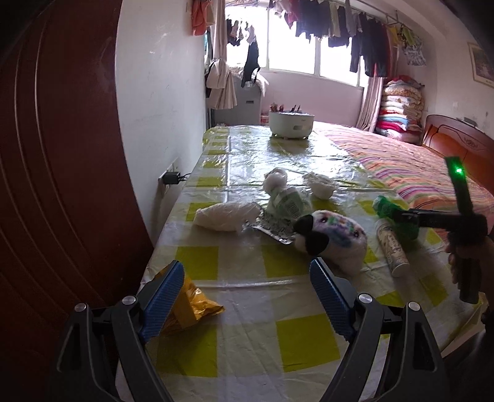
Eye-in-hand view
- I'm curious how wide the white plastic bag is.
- 0.040 m
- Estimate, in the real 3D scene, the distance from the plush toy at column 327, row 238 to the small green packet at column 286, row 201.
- 0.089 m
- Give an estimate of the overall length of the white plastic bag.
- 0.088 m
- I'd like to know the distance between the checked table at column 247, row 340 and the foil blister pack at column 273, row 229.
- 0.153 m
